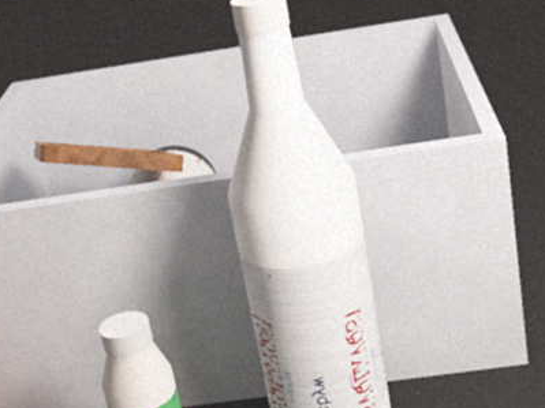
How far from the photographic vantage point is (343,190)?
645mm

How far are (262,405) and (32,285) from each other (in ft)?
0.594

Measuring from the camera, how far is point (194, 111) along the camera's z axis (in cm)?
102.0

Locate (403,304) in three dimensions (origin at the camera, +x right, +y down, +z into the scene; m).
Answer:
(0.089, 0.069, 0.770)

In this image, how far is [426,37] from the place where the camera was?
38.85 inches

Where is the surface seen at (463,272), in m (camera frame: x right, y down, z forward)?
(0.128, 0.046, 0.759)

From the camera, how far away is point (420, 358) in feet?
2.584

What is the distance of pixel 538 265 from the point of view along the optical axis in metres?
0.907

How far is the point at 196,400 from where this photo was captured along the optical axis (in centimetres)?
80.7

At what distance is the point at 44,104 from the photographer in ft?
3.349

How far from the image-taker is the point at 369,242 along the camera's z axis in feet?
2.463

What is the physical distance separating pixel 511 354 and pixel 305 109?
0.847ft

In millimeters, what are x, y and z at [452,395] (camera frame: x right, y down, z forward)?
(122, 129, 769)

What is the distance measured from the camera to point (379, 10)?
5.470 feet
